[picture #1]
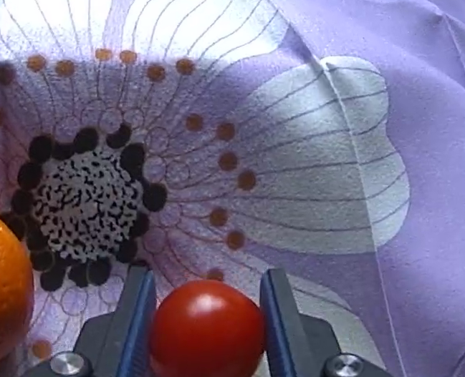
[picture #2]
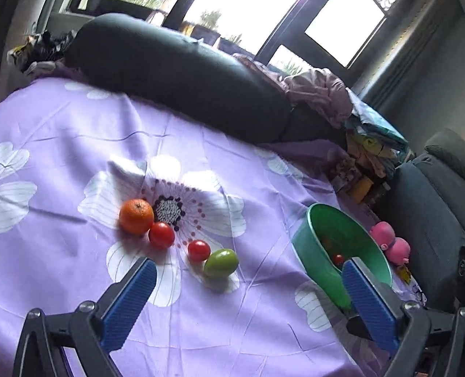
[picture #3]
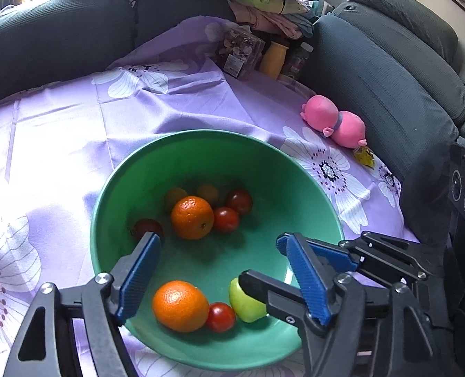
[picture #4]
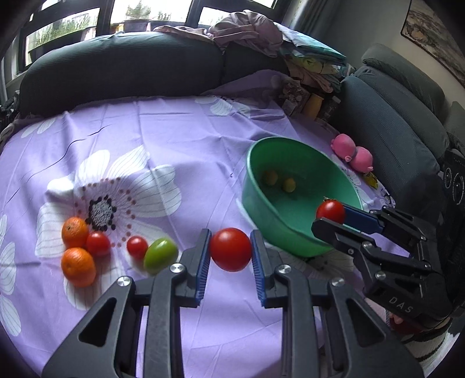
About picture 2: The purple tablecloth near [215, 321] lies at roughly 7.9 in from the camera.
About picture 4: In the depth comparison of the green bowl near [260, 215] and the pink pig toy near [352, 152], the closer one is the green bowl.
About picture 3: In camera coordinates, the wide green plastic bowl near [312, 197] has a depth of 8.0 in.
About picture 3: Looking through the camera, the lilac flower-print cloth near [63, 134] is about 8.8 in away.
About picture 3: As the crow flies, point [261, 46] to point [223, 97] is 8.5 in.
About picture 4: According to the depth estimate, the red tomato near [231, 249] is 3.9 in from the camera.
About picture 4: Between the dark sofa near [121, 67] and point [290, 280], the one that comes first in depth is point [290, 280].
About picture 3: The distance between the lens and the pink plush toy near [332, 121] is 17.1 in.
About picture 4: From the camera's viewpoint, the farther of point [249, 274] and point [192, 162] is point [192, 162].
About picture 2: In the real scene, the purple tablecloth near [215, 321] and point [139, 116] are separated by 17.1 in, point to point.
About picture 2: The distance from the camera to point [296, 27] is 40.9 in.
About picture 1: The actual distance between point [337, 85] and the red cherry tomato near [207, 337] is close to 4.0 in.
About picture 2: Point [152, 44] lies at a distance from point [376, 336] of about 27.7 in.
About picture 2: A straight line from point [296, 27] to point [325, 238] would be 49.7 in long.
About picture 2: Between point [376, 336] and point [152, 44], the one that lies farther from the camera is point [152, 44].
